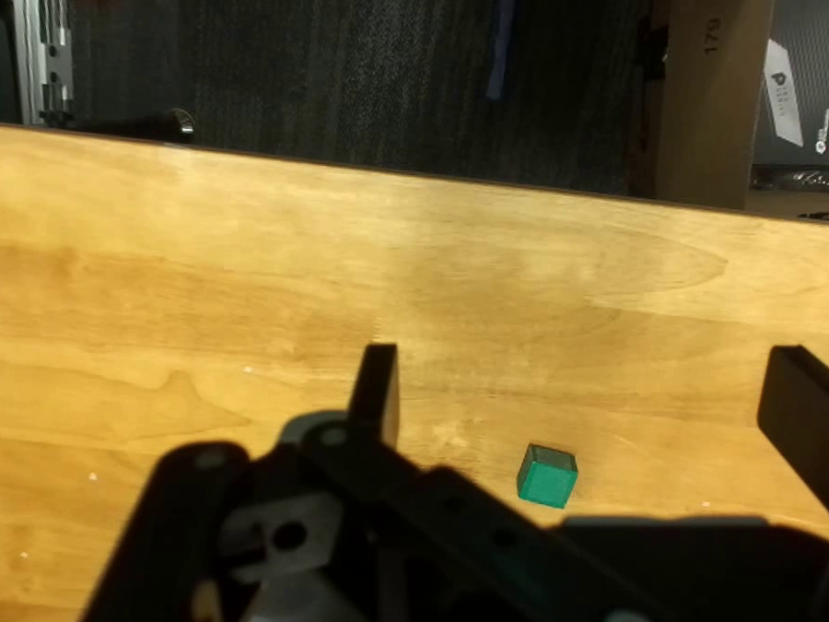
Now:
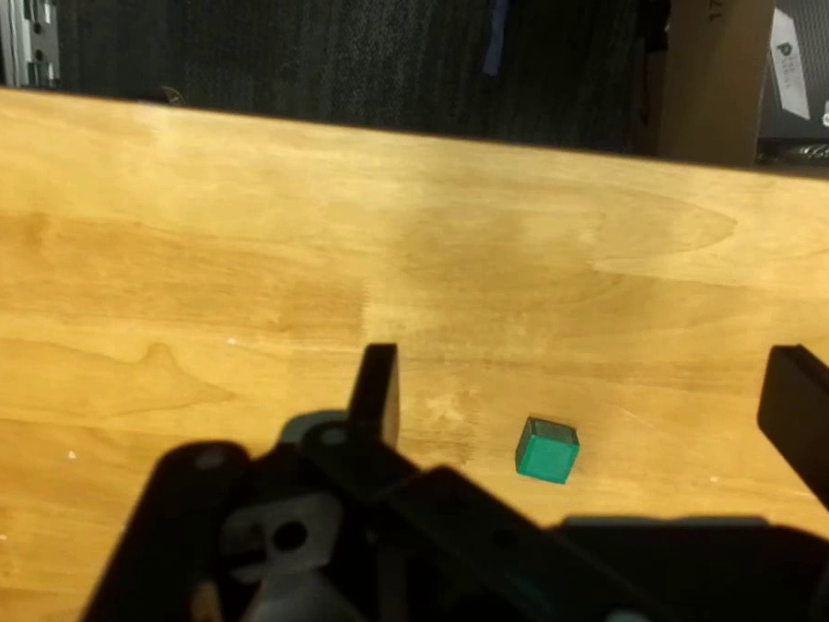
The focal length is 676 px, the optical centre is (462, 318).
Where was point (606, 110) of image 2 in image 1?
[605, 134]
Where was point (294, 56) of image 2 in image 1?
[301, 80]
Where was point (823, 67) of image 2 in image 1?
[816, 96]
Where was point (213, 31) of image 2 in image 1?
[223, 55]
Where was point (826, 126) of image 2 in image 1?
[819, 153]
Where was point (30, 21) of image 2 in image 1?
[46, 44]
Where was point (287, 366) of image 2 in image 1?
[300, 393]
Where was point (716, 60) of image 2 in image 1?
[711, 92]
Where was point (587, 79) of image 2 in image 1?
[587, 104]
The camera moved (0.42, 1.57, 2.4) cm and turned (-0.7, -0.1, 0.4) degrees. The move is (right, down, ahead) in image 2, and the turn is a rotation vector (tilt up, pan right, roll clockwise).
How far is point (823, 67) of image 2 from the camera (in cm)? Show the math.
Same point in image 1: (816, 96)
Lens distortion: small
Without the rotation = (816, 96) rotated by (0.7, 0.1, -0.4) degrees = (817, 84)
Parallax in y = 84 − 67 = 17 px
Pixels from centre = 84 − 318 = -234 px
Depth = (focal length × move down − pixels from centre × move ahead) / parallax = (676 × 1.57 − (-234) × 2.4) / 17 = (1061.32 − (-561.6)) / 17 = 1622.92 / 17 = 95.5 cm
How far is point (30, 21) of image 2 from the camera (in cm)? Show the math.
Same point in image 1: (46, 44)
Lens distortion: small
Without the rotation = (46, 44) rotated by (0.7, 0.1, -0.4) degrees = (44, 38)
Parallax in y = 38 − 21 = 17 px
Pixels from centre = 38 − 318 = -280 px
Depth = (focal length × move down − pixels from centre × move ahead) / parallax = (676 × 1.57 − (-280) × 2.4) / 17 = (1061.32 − (-672)) / 17 = 1733.32 / 17 = 102.0 cm
